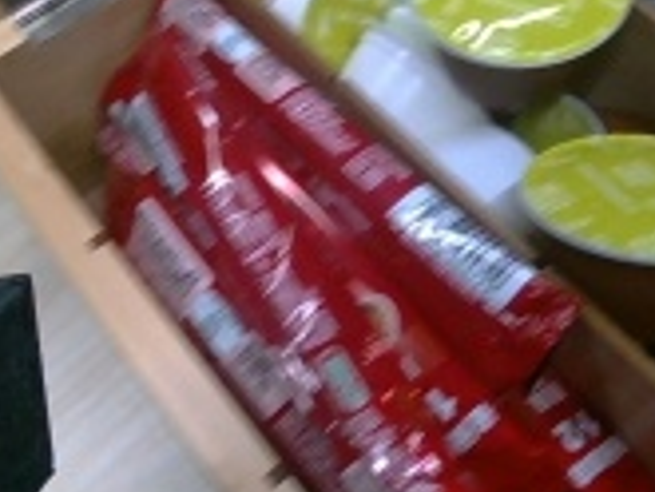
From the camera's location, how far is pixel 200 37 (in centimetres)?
22.7

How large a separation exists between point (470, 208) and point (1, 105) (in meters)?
0.123

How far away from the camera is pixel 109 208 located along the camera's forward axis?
0.206 meters

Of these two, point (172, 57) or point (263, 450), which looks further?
point (172, 57)

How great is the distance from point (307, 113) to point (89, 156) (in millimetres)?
91

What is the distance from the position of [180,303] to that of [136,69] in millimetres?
66

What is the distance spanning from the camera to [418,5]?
207 mm

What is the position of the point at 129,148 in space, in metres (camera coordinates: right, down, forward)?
(-0.047, -0.023, 0.210)

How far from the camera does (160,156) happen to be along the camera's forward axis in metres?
0.201

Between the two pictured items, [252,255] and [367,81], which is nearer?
[252,255]

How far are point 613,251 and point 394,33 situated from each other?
10.5 centimetres

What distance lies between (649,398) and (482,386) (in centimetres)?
3.4

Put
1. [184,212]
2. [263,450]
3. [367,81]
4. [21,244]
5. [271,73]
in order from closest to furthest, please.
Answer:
[263,450] < [184,212] < [271,73] < [367,81] < [21,244]

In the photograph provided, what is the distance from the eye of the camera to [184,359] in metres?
0.182

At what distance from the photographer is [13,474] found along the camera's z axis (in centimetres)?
8.5

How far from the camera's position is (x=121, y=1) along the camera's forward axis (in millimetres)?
244

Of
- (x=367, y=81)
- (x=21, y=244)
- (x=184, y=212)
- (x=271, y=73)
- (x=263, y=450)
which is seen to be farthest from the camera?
(x=21, y=244)

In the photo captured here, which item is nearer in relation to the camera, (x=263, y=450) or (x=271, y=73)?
(x=263, y=450)

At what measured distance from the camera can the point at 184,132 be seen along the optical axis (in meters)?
0.201

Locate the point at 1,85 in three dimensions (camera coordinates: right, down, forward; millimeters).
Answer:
(-87, -43, 238)

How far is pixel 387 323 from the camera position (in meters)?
0.182

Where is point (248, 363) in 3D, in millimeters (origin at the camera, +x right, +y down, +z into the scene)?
(-17, 25, 184)
